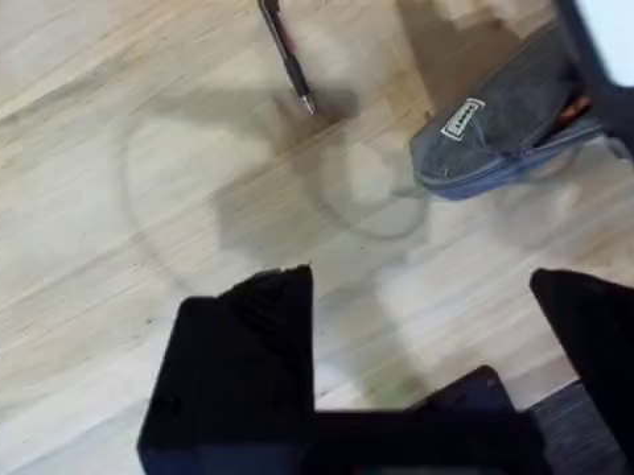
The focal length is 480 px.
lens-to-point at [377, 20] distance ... 42 cm
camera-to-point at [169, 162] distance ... 42 cm
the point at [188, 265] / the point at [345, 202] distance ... 16 cm
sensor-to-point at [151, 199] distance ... 43 cm
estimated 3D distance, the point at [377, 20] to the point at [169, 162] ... 22 cm
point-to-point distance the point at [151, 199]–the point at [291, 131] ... 14 cm
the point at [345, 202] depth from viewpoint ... 45 cm
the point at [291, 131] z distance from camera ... 43 cm
